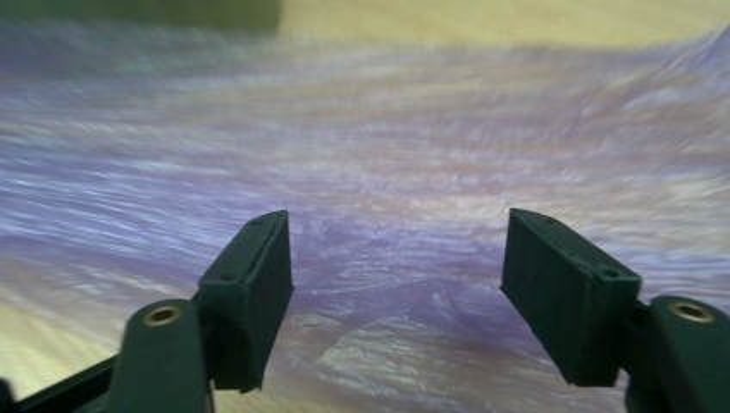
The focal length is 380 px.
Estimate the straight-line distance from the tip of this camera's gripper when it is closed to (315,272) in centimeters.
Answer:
3.4

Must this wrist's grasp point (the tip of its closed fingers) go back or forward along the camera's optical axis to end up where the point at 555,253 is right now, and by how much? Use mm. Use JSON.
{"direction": "back", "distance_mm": 33}

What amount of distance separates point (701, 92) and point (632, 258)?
12.5 cm

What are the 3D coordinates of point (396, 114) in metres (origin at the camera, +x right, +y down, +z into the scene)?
(0.015, -0.042, 0.173)

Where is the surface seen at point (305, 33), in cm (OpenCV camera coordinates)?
(-3.2, -9.5, 20.6)

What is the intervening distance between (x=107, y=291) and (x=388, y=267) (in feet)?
0.303

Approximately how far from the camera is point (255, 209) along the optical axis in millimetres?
141

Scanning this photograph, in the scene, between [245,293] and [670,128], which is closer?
[245,293]

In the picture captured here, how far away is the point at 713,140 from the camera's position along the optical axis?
17.2cm

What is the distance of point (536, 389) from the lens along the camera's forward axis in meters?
0.109

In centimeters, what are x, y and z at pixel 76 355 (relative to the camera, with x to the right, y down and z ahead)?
(-8.5, 4.4, 11.0)

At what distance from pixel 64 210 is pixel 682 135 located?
0.865 ft

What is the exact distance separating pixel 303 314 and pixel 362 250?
0.097 ft

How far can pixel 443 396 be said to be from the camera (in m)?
0.108

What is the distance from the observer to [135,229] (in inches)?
5.28

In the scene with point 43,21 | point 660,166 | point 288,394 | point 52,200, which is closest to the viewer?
point 288,394

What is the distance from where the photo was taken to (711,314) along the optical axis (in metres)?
0.062

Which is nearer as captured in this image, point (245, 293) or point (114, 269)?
point (245, 293)

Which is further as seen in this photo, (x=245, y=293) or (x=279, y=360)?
(x=279, y=360)

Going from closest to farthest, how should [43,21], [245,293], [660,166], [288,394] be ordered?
1. [245,293]
2. [288,394]
3. [660,166]
4. [43,21]

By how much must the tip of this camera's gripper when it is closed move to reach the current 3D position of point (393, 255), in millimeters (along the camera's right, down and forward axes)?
(1, 11, 20)

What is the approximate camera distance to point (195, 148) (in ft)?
0.514

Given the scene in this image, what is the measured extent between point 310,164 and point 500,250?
0.081 metres

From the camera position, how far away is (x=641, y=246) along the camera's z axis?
0.138 metres

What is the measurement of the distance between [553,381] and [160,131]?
0.574 feet

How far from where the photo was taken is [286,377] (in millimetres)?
109

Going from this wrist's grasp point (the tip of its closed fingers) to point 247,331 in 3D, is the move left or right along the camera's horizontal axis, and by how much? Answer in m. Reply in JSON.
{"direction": "left", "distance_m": 0.029}
